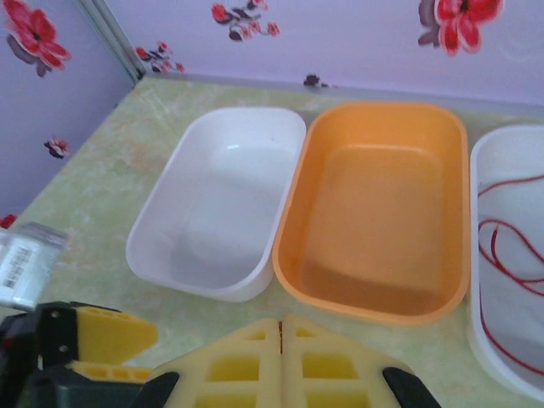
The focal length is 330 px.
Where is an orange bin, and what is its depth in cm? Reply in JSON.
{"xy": [372, 246], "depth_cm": 35.4}
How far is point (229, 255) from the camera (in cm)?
38.9
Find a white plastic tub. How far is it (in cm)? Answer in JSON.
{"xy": [201, 238], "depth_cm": 41.1}
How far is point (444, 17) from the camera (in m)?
0.39
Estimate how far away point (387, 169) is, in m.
0.40
